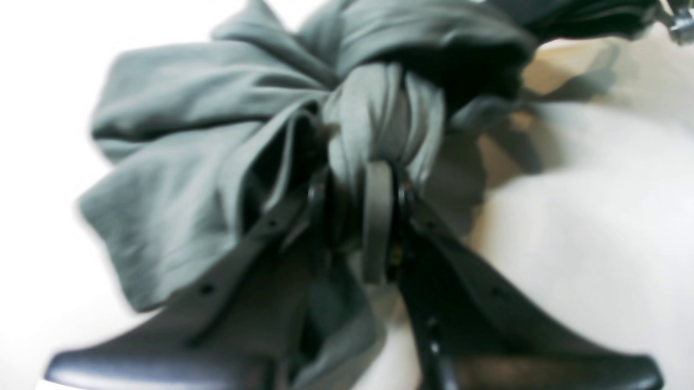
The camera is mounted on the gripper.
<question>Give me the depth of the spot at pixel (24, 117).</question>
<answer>232 millimeters.</answer>
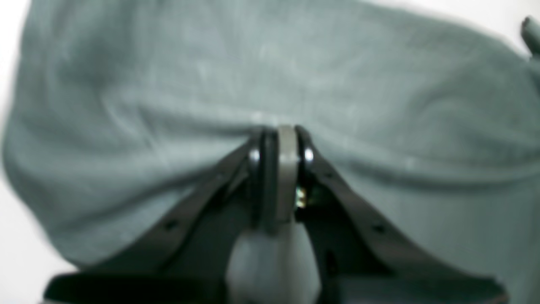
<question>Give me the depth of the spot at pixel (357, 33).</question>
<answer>172 millimeters.</answer>
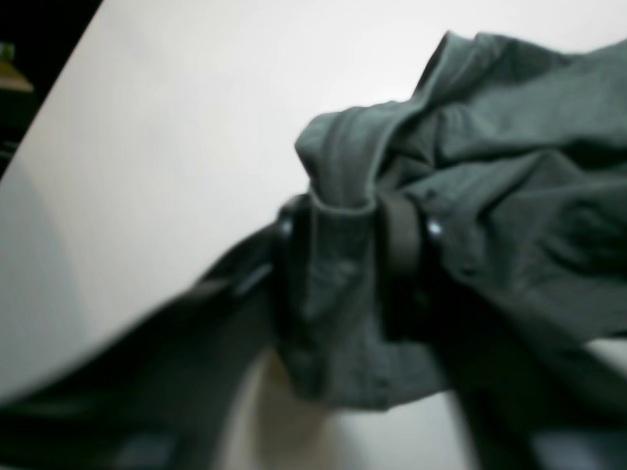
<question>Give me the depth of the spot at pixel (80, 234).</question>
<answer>252 millimeters.</answer>
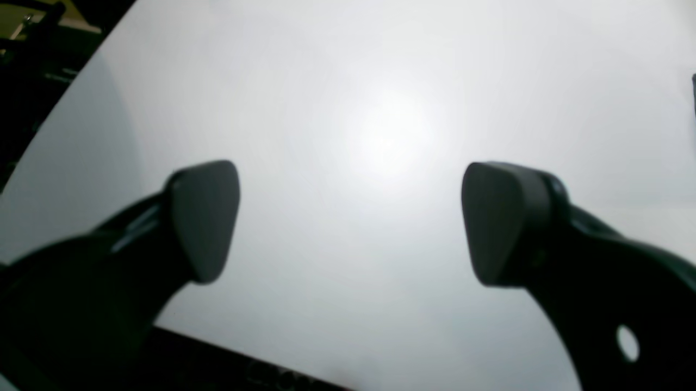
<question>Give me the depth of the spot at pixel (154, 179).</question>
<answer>243 millimeters.</answer>
